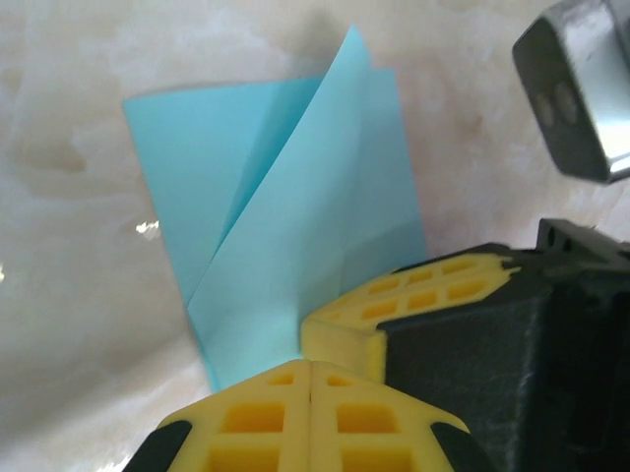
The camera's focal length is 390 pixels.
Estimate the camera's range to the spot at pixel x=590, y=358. approximately 8.0 centimetres
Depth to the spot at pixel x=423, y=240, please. approximately 15.4 centimetres
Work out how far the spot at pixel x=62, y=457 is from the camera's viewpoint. approximately 9.5 centimetres
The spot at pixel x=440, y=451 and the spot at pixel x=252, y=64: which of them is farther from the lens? the spot at pixel x=252, y=64
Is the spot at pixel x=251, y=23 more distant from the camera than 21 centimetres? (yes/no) no
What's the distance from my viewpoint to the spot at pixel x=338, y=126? approximately 13.0 centimetres
